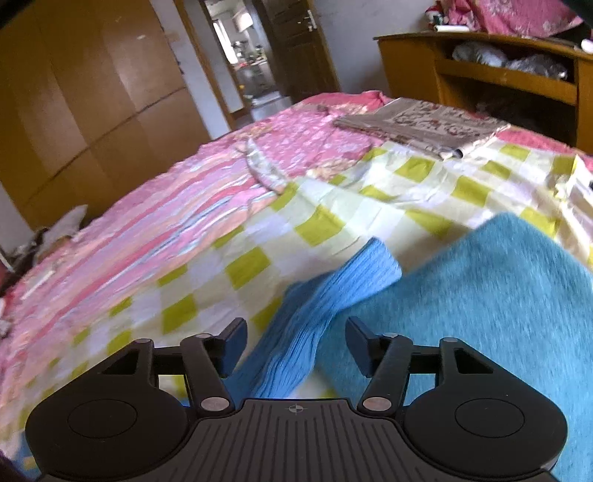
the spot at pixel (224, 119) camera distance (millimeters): 2208
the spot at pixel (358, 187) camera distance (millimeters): 389
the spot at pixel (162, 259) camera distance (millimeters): 453
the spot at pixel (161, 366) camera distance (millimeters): 79
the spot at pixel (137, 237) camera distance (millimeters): 569
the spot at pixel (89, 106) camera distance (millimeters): 1308
